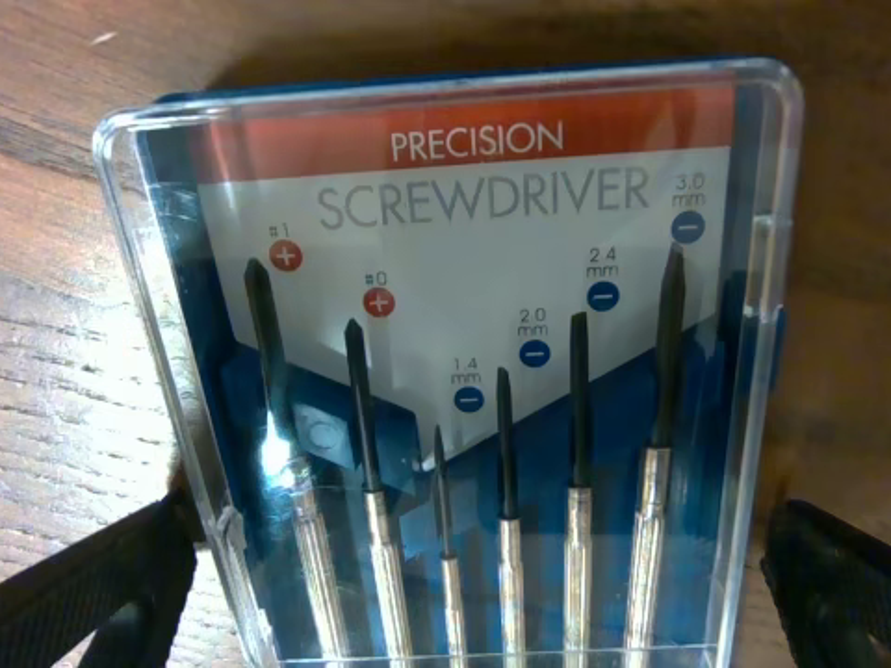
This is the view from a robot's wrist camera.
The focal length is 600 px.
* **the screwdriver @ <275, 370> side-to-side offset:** Left: 1 in
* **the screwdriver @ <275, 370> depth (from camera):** 3 in
